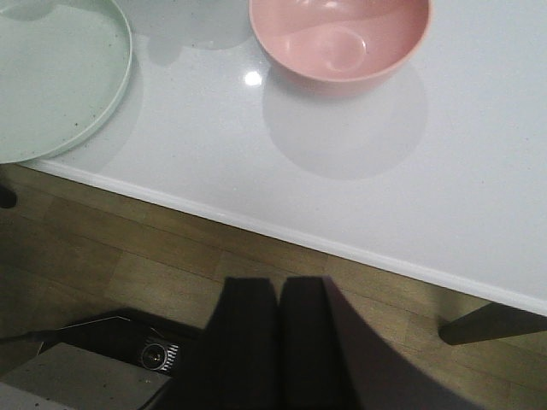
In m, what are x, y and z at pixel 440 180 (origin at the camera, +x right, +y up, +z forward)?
(0.132, 0.011, 0.330)

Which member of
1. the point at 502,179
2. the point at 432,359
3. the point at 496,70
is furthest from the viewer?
the point at 432,359

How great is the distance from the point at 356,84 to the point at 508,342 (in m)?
0.98

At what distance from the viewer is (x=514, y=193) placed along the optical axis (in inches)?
12.77

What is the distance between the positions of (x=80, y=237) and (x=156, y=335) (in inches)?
15.00

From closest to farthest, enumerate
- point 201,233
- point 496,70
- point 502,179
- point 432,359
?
point 502,179 < point 496,70 < point 432,359 < point 201,233

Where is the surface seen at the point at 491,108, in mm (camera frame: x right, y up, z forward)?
(182, 71, 349)

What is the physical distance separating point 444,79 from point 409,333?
2.717 ft

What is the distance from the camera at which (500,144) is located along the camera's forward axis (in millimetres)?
339

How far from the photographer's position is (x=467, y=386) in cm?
99.4

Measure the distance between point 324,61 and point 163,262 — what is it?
34.90 inches

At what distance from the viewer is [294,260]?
111.2cm

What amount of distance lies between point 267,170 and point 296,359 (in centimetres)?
26.5

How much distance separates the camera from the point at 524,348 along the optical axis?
1.01m

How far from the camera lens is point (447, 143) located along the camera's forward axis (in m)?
0.34

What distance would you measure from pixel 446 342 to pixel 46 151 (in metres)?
0.98

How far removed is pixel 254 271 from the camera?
1106 millimetres

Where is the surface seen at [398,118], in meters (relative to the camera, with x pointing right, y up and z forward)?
(0.106, 0.064, 0.351)

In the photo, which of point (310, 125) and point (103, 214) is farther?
point (103, 214)

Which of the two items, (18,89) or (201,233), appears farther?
(201,233)

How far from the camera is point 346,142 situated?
34.6cm

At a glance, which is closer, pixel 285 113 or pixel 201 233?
pixel 285 113

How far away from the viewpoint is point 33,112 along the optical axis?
0.35m
